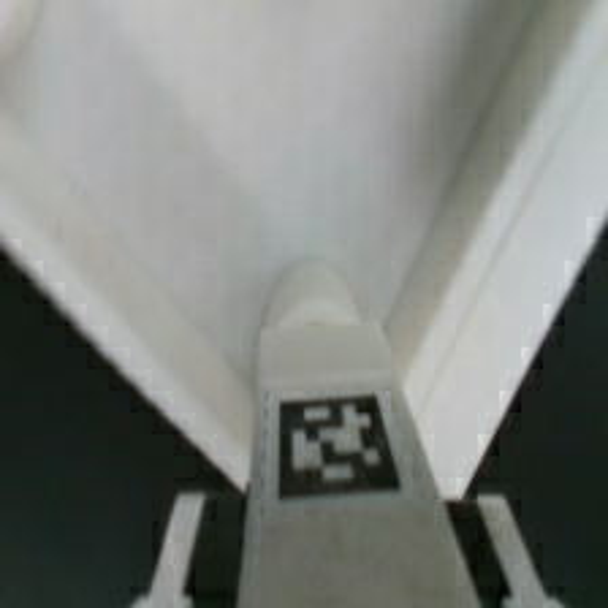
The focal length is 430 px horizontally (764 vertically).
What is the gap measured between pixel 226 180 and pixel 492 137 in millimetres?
80

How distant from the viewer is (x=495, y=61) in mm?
133

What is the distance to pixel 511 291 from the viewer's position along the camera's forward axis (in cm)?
11.9

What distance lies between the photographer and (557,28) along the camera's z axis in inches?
4.43

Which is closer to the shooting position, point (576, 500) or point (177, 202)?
point (177, 202)

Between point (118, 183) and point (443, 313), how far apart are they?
101 millimetres

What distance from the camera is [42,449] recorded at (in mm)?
148

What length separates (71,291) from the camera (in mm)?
121

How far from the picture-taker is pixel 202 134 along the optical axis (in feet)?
0.437

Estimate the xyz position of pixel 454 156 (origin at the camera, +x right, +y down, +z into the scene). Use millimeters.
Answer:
(47, -26, 138)

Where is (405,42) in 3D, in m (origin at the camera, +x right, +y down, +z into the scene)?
(0.030, -0.044, 0.132)

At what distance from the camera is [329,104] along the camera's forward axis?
0.134 m

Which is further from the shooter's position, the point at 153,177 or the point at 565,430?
the point at 565,430

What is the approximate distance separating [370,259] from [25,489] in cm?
12.8

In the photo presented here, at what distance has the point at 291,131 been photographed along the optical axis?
135 millimetres

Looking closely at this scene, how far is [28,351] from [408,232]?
5.01 inches

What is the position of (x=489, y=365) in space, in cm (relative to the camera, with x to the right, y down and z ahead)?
(5.1, 1.1, 12.2)

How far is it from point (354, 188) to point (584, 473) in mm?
109

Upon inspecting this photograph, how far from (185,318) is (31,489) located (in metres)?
0.066

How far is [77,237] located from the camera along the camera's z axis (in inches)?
5.19
